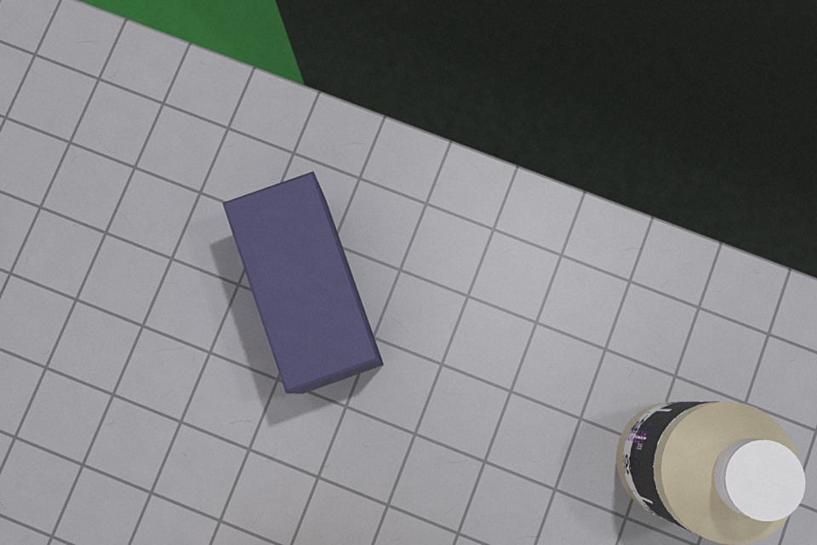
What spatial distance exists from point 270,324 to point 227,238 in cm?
8.9

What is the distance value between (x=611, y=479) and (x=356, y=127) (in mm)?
227

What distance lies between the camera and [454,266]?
473 mm

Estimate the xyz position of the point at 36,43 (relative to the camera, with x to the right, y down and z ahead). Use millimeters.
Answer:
(-203, -125, 491)

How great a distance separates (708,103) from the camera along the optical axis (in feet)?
2.737

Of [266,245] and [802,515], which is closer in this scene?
[266,245]

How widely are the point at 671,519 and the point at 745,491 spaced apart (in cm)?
6.4

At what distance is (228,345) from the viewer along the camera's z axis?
1.533ft

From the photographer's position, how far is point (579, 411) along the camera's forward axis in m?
0.462

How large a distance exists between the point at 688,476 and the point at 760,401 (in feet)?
0.394

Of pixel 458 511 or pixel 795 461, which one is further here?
pixel 458 511

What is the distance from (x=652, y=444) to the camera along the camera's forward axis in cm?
39.6

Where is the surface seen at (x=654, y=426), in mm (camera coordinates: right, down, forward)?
(112, 70, 409)

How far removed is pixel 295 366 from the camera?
0.402 m

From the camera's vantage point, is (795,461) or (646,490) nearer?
(795,461)

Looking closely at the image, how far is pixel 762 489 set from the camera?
33.8 centimetres

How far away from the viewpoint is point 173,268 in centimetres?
47.3

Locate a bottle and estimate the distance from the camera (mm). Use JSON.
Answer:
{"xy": [711, 468], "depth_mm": 355}
